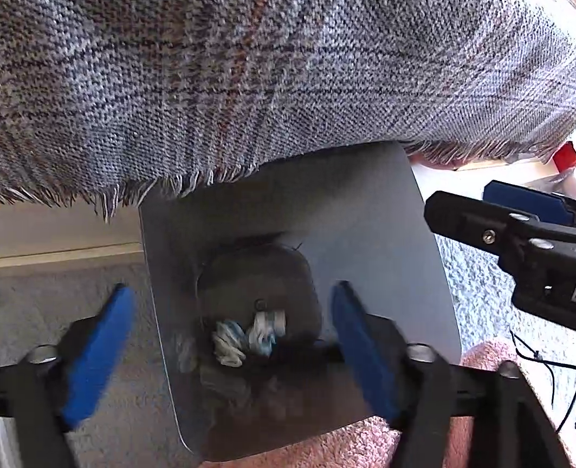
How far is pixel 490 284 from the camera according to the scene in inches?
20.11

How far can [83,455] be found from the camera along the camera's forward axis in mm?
298

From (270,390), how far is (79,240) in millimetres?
283

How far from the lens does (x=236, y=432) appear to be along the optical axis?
0.536 feet

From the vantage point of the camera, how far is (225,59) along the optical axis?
0.359ft

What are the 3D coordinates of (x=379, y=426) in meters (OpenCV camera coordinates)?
(0.082, 0.162, 0.242)

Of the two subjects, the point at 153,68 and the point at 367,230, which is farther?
the point at 367,230

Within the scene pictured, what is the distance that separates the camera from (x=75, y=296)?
1.150 feet

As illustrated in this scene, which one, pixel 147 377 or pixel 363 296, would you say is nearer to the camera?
pixel 363 296

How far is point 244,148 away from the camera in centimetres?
17.1

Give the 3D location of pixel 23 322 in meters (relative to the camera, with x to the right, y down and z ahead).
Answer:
(-0.332, 0.126, 0.320)

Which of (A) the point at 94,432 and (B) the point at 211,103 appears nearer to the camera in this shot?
(B) the point at 211,103

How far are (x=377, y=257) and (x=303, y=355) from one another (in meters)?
0.077

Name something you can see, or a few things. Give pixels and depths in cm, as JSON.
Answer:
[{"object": "dark grey bin", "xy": [286, 211], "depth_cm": 20.8}, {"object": "plaid tablecloth", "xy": [206, 43], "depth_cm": 9.8}]

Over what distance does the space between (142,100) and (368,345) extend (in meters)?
0.120

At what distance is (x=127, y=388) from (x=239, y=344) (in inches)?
10.25

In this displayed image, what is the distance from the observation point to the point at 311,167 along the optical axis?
21.7 cm

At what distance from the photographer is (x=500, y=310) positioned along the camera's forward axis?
501mm
